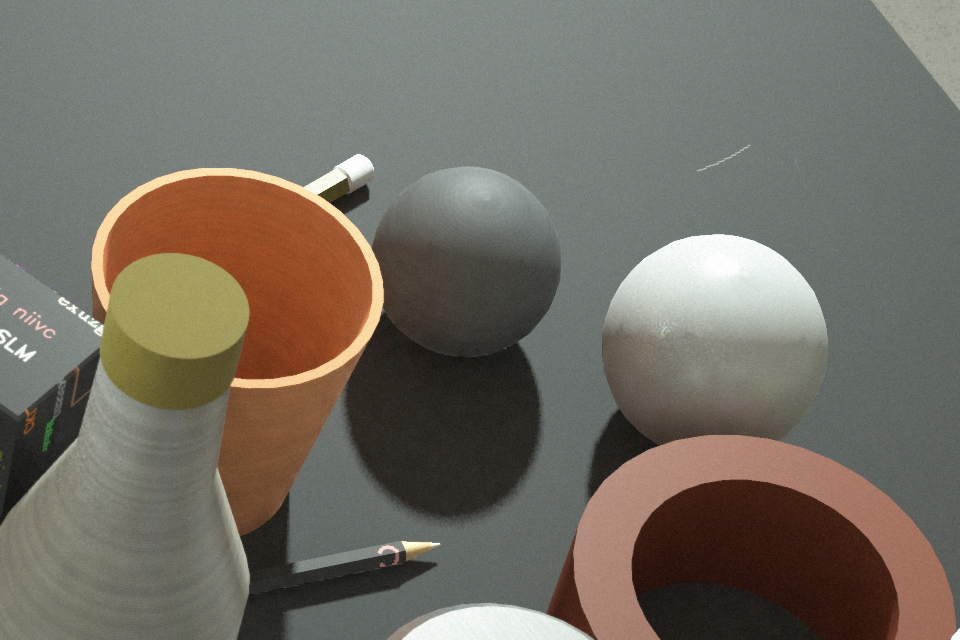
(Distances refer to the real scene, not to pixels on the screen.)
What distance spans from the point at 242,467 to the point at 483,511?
0.091 m

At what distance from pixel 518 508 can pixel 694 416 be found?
0.193 ft

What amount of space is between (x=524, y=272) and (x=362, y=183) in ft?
0.292

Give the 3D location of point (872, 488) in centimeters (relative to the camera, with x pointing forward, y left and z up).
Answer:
(103.5, -11.1, -4.8)

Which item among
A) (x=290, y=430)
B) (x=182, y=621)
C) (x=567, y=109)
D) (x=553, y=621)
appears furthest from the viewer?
(x=567, y=109)

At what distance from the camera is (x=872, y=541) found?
1022mm

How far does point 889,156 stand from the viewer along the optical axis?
3.934 ft

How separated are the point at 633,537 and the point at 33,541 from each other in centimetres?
23.0

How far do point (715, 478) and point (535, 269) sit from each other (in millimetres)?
89

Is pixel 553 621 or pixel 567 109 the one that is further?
pixel 567 109

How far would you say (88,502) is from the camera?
2.660 feet

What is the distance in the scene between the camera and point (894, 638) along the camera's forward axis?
1003 millimetres

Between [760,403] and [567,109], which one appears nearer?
[760,403]

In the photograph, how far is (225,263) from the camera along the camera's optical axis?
1.036m

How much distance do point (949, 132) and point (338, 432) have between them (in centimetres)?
26.1

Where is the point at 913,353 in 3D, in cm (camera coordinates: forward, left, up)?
(114.2, -13.5, -1.0)

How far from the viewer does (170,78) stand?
3.786ft

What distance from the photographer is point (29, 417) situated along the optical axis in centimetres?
84.3

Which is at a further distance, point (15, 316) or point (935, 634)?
point (935, 634)

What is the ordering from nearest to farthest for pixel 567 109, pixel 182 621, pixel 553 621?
pixel 182 621 < pixel 553 621 < pixel 567 109

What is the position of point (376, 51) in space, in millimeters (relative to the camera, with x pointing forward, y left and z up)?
(1182, 33, 87)

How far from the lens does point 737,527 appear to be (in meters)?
1.043

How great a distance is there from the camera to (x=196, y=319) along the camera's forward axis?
778 millimetres
